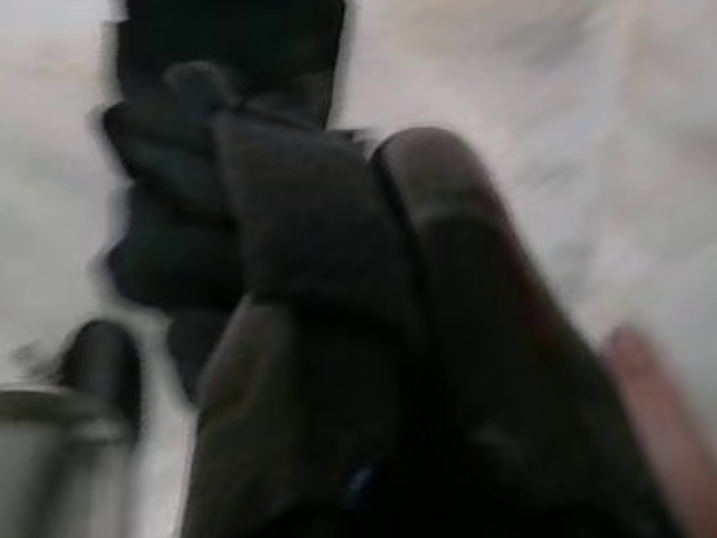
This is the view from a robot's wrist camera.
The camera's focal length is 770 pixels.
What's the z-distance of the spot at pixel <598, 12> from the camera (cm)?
About 76.6 cm from the camera.
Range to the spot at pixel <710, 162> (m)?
About 0.816 m from the camera.
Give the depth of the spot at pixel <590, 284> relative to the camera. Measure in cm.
Around 75.8 cm.
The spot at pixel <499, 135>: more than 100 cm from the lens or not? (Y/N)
N.
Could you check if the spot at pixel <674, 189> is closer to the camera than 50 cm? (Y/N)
N.
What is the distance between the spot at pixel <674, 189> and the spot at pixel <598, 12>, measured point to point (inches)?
Approximately 7.5 in.
